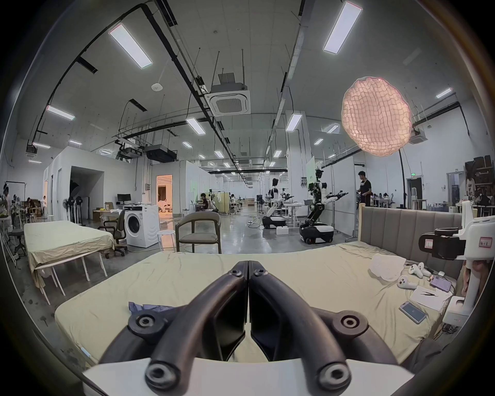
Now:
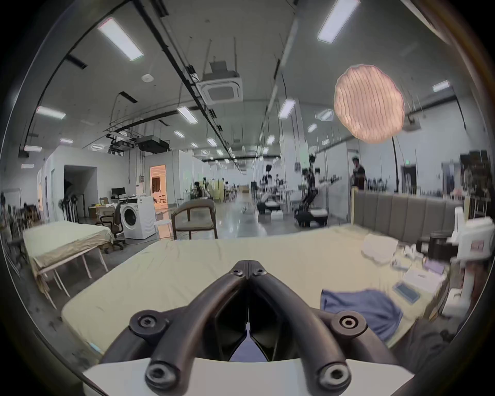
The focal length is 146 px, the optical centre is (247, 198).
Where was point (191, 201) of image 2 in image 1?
[196, 213]
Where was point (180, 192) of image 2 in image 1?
[186, 203]
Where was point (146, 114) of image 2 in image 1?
[155, 123]
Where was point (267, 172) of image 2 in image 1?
[274, 186]
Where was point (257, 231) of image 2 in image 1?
[261, 246]
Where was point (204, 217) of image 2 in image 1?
[208, 230]
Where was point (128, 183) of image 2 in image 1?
[134, 190]
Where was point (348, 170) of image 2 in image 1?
[355, 185]
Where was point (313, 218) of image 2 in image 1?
[318, 234]
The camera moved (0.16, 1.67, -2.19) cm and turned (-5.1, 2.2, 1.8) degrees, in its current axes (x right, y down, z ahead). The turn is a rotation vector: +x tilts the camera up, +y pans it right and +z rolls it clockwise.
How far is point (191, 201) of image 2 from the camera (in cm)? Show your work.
In image 1: (196, 213)
Lens distortion: small
Corrected for the turn = (196, 213) rotated by (5.1, -2.2, -1.8) degrees = (190, 202)
Disparity in x = 190 - 191 = -1 px, too small to triangulate
Depth by eye: about 216.6 cm
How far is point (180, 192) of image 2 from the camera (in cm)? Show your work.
In image 1: (186, 203)
Lens distortion: small
Corrected for the turn = (186, 203) rotated by (5.1, -2.2, -1.8) degrees = (179, 192)
Disparity in x = 179 - 180 = -1 px, too small to triangulate
Depth by eye: about 696.2 cm
